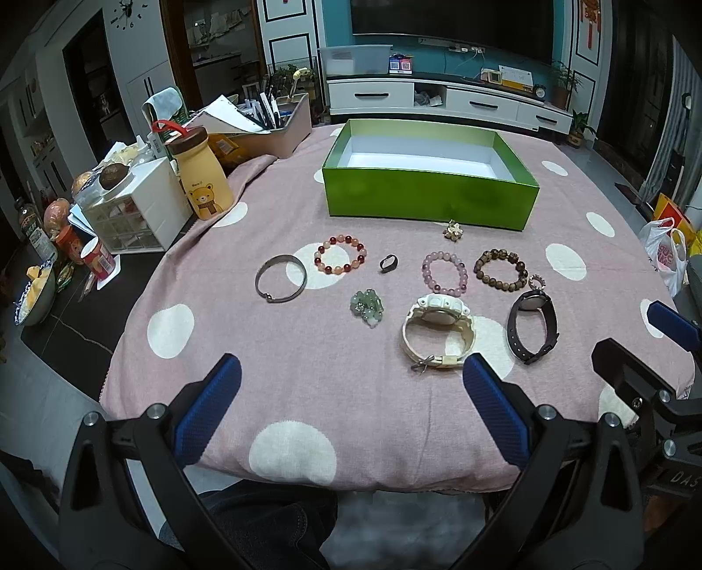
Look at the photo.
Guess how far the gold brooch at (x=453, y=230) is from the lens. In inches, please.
12 inches
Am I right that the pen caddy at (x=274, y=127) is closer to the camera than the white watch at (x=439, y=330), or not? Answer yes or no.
no
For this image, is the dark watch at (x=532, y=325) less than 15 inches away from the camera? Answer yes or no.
yes
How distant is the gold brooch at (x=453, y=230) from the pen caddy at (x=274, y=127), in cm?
41 centimeters
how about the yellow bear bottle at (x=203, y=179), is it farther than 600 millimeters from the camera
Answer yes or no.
no
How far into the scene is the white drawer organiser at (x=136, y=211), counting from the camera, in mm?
282 millimeters
